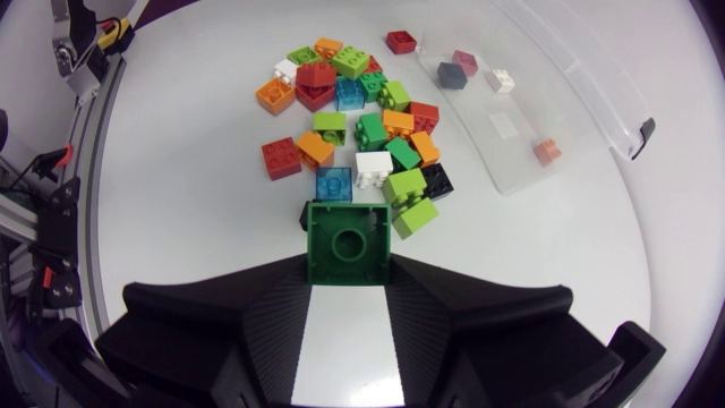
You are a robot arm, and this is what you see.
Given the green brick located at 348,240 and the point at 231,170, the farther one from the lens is the point at 231,170.
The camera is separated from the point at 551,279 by 227 millimeters.
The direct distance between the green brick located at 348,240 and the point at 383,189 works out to 145 millimeters.
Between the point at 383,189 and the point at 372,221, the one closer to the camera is the point at 372,221.
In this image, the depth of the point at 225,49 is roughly 315 millimeters.
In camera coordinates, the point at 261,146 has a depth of 257 millimeters.
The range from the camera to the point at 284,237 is 225 millimeters.
